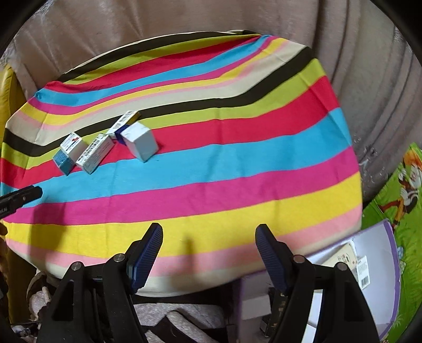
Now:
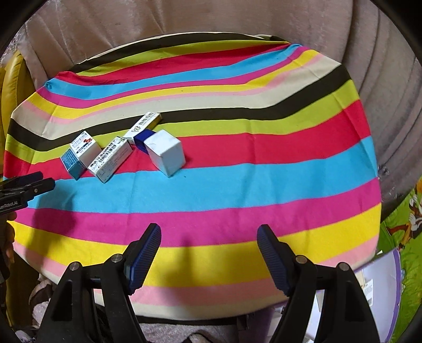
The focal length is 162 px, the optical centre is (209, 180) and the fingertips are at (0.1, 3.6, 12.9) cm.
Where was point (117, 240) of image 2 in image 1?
[100, 220]
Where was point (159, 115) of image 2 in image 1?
[138, 112]
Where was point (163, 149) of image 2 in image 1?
[136, 137]
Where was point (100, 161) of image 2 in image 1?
[86, 155]
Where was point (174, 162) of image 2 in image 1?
[148, 149]
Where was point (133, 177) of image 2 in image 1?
[114, 166]
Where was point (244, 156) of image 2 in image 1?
[212, 138]
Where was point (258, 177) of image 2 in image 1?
[225, 155]
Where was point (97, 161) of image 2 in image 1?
[83, 155]
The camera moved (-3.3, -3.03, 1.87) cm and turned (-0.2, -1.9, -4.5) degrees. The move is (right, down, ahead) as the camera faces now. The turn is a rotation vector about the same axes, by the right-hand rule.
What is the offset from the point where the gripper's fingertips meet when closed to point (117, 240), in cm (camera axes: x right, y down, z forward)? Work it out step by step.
Same point in image 1: (100, 220)
Lens distortion: too large to triangulate
Depth by eye ≈ 16.3 cm
Right of the camera ≈ -11.0 cm
Down from the camera ≈ 7.2 cm
Offset = (right, down, depth) − fingertips = (-11.0, 7.2, 16.3) − (0.1, 3.6, 12.9) = (-11.1, 3.6, 3.4) cm
If I closed now, would that point be between the fingertips? no
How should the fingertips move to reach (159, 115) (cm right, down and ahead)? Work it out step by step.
Same point in image 1: (138, 112)
Lens distortion: too large to triangulate
Depth by eye ≈ 27.3 cm
Right of the camera ≈ -9.1 cm
Down from the camera ≈ -12.1 cm
Offset = (right, down, depth) − fingertips = (-9.1, -12.1, 27.3) − (0.1, 3.6, 12.9) = (-9.2, -15.7, 14.4) cm
If I closed now, would that point be between the fingertips? no
